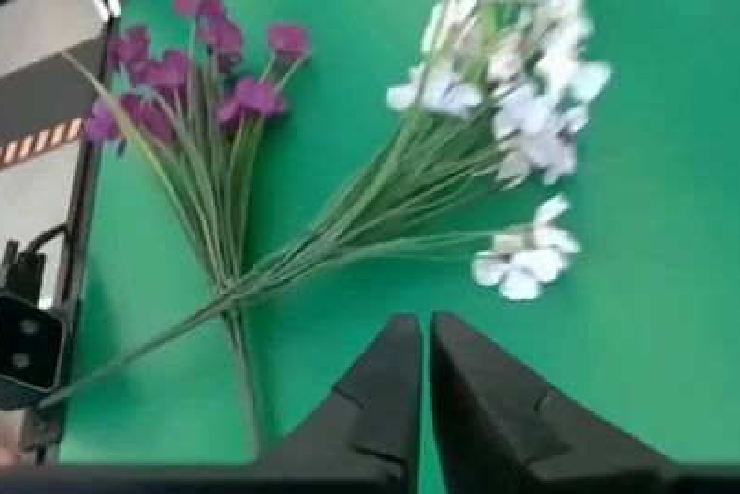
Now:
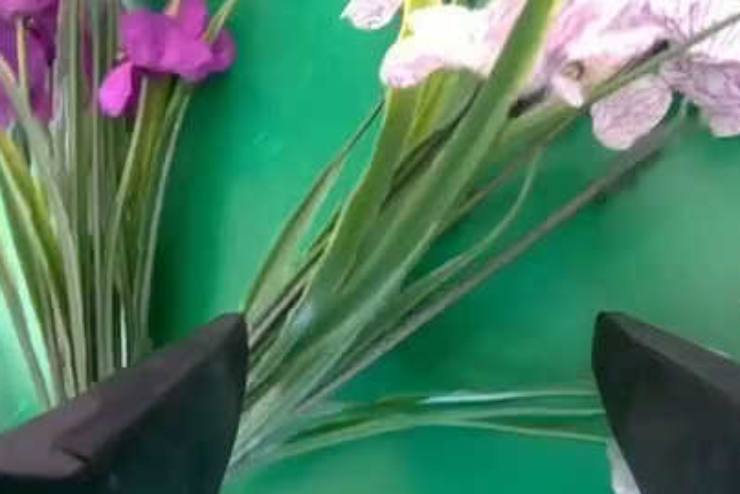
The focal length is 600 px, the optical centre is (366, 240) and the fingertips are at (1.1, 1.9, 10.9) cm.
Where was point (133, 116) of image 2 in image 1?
[236, 128]
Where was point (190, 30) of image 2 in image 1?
[267, 92]
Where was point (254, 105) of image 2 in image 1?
[296, 137]
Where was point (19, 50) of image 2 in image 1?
[176, 100]
